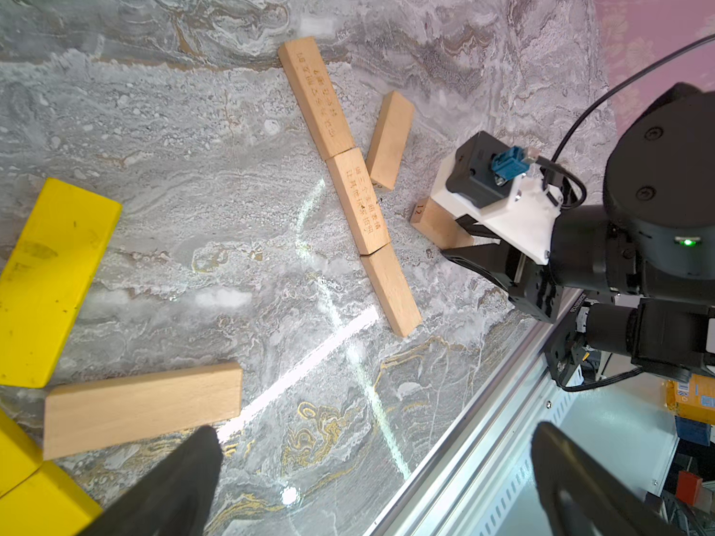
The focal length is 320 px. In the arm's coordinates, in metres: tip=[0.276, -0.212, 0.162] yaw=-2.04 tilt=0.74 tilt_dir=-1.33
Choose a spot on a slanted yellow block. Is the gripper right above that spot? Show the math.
Slanted yellow block: at (39, 282)
Spot straight below the gripper: (251, 334)
Error right in the picture ≈ -0.099 m
Error up in the picture ≈ 0.040 m
Picture right, in the arm's axes = (cos(yaw), sin(yaw)) = (cos(-2.04), sin(-2.04)) = (-0.452, -0.892)
Picture up, in the arm's axes = (-sin(yaw), cos(yaw)) = (0.892, -0.452)
Move = error right * picture right + error up * picture up = -0.099 * (-0.452, -0.892) + 0.040 * (0.892, -0.452) = (0.080, 0.070) m
Target = tip + move = (0.276, -0.212) + (0.080, 0.070) = (0.356, -0.142) m
Distance to move = sqrt(0.080^2 + 0.070^2) = 0.106 m
Lined up (within 0.02 m)? 0.106 >= 0.02, so no
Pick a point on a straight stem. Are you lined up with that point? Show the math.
Straight stem: at (357, 198)
Spot straight below the gripper: (251, 334)
Error right in the picture ≈ 0.076 m
Error up in the picture ≈ 0.090 m
Picture right, in the arm's axes = (cos(yaw), sin(yaw)) = (cos(-2.04), sin(-2.04)) = (-0.452, -0.892)
Picture up, in the arm's axes = (-sin(yaw), cos(yaw)) = (0.892, -0.452)
Move = error right * picture right + error up * picture up = 0.076 * (-0.452, -0.892) + 0.090 * (0.892, -0.452) = (0.046, -0.108) m
Target = tip + move = (0.276, -0.212) + (0.046, -0.108) = (0.322, -0.320) m
Distance to move = sqrt(0.046^2 + (-0.108)^2) = 0.117 m
Lined up (within 0.02 m)? 0.117 >= 0.02, so no
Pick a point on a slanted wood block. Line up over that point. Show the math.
Slanted wood block: at (140, 408)
Spot straight below the gripper: (251, 334)
Error right in the picture ≈ -0.062 m
Error up in the picture ≈ -0.027 m
Picture right, in the arm's axes = (cos(yaw), sin(yaw)) = (cos(-2.04), sin(-2.04)) = (-0.452, -0.892)
Picture up, in the arm's axes = (-sin(yaw), cos(yaw)) = (0.892, -0.452)
Move = error right * picture right + error up * picture up = -0.062 * (-0.452, -0.892) + (-0.027) * (0.892, -0.452) = (0.004, 0.068) m
Target = tip + move = (0.276, -0.212) + (0.004, 0.068) = (0.280, -0.144) m
Distance to move = sqrt(0.004^2 + 0.068^2) = 0.068 m
Lined up already (within 0.02 m)? 0.068 >= 0.02, so no
